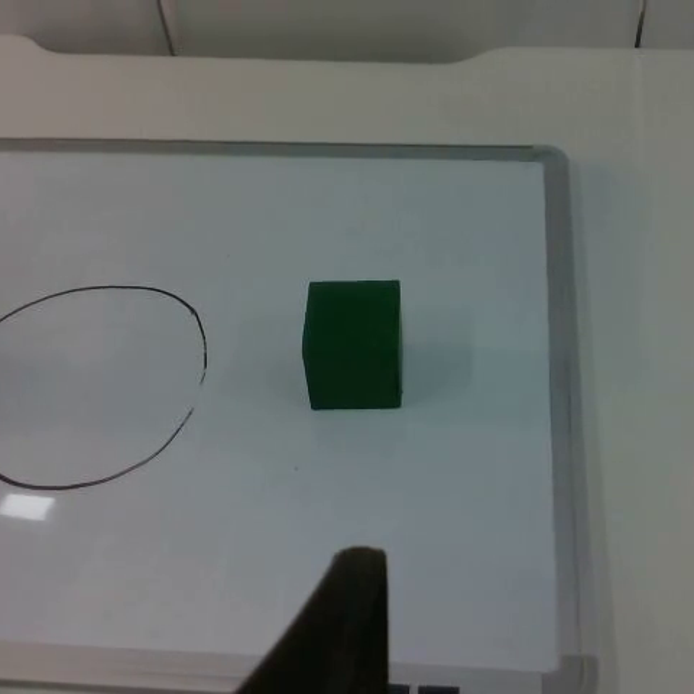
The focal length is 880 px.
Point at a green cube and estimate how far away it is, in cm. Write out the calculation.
Pixel: (350, 343)
Edges: (350, 282), (353, 408)
Span in pixels = √((353 - 350)² + (408 - 282)²) = 126 px
True span ≈ 6.6 cm
Depth = focal length · true span / span in pixels = 880 · 6.6 / 126 = 46.1 cm
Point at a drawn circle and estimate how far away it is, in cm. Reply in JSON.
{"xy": [39, 379], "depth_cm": 49.5}
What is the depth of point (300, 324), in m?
0.515
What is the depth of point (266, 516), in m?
0.429
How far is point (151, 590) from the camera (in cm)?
40.7
